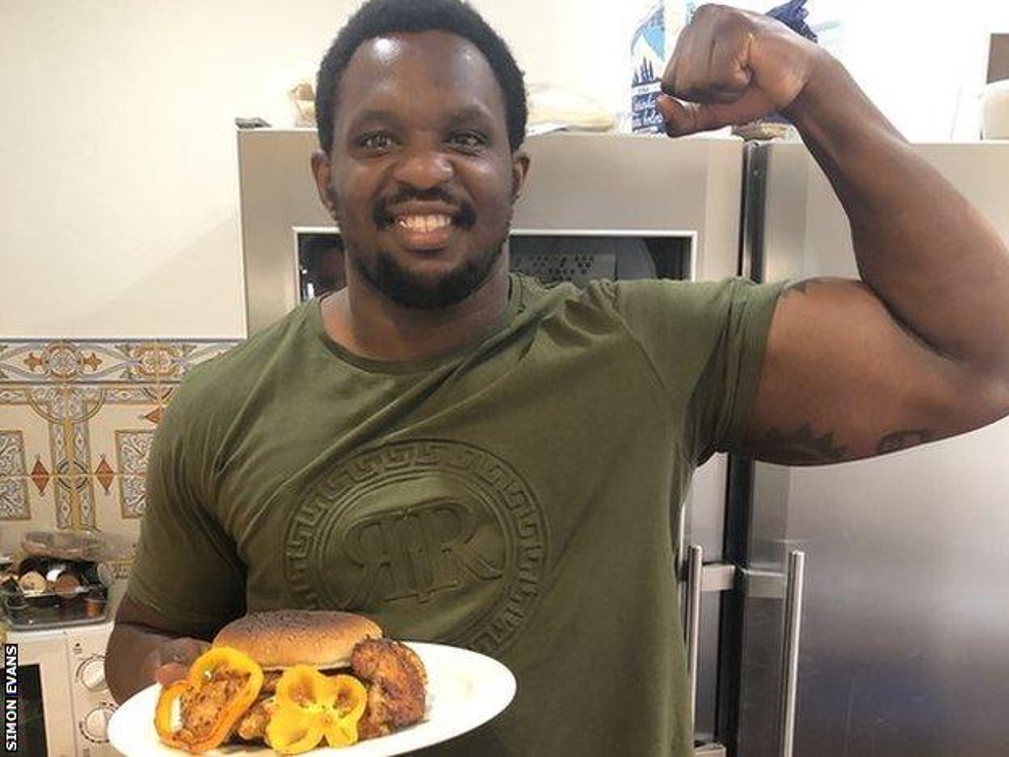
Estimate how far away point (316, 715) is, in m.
0.670
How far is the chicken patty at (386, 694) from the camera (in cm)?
69.6
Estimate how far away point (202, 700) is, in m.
0.690
